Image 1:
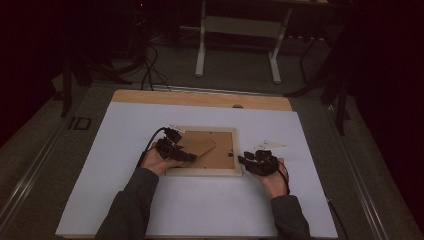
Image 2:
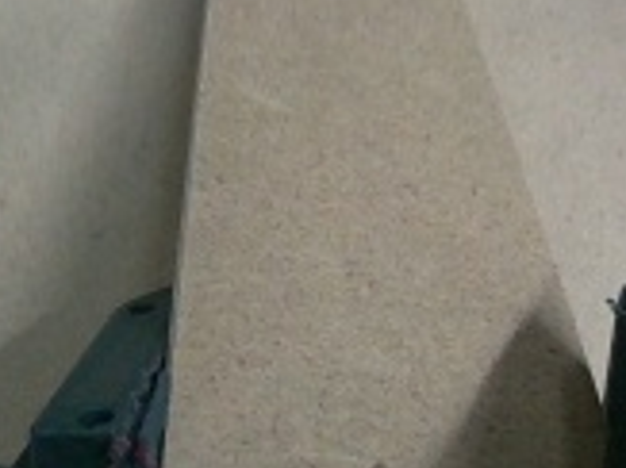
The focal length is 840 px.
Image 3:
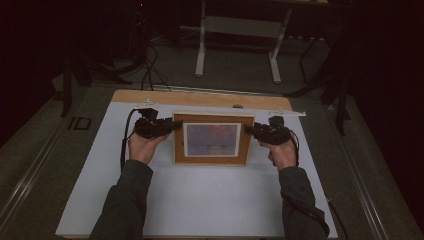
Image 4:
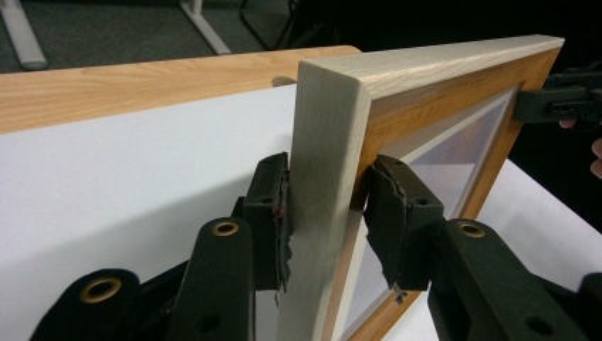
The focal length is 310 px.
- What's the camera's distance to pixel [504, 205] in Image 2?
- 0.103m from the camera.
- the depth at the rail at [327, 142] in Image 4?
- Looks like 0.087m.
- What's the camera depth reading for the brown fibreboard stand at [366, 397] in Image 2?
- Depth: 0.083m.
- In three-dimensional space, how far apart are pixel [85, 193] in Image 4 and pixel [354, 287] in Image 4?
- I'd say 0.202m.
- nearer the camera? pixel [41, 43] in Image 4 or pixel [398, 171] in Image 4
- Pixel [398, 171] in Image 4 is closest.
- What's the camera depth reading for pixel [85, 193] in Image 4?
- It's 0.224m away.
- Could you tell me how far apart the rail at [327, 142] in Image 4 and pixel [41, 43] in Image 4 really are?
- It's about 1.518m.
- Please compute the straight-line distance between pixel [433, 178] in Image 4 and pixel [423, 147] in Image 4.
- 0.044m or so.
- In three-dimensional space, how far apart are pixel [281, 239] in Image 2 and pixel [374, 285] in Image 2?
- roughly 0.011m
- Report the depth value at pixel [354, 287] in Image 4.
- 0.150m or so.
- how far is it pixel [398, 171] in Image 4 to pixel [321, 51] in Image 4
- Looks like 0.509m.
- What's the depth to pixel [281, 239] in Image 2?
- That's 0.092m.
